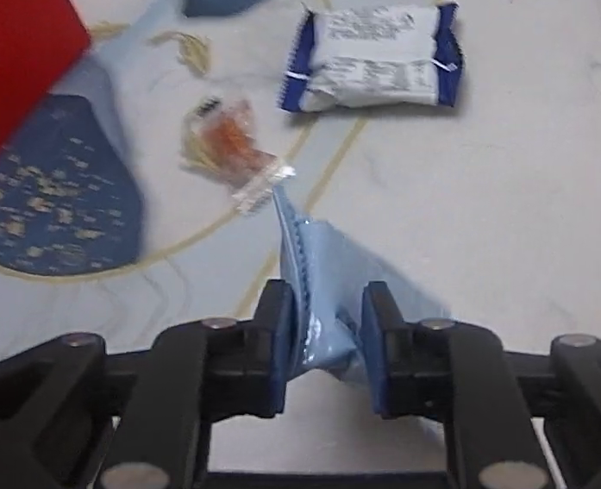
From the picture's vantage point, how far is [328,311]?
0.473ft

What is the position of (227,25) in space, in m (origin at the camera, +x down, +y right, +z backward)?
(-0.118, -0.041, -0.334)

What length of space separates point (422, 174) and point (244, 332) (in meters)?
0.172

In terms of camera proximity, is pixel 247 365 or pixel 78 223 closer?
pixel 247 365

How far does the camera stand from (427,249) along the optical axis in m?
0.249

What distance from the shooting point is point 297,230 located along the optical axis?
0.508 ft

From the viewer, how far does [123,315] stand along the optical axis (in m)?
0.262

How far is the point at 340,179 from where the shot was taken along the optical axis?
0.893 ft

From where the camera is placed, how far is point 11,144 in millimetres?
324

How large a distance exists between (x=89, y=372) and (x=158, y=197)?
20.4 centimetres

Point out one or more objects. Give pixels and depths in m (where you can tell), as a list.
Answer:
- blue-and-white packet (375, 68): 0.277 m
- small clear-wrapped orange candy (228, 146)
- light blue packet (319, 274): 0.149 m

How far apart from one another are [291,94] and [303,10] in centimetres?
7.1

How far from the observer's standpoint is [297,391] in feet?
0.763

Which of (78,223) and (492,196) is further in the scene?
(78,223)

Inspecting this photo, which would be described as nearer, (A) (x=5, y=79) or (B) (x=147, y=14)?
(A) (x=5, y=79)

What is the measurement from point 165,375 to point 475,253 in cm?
18.0

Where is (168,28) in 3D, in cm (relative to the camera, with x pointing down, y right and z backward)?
(-12.0, -7.6, -34.3)

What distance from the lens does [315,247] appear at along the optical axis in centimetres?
15.3
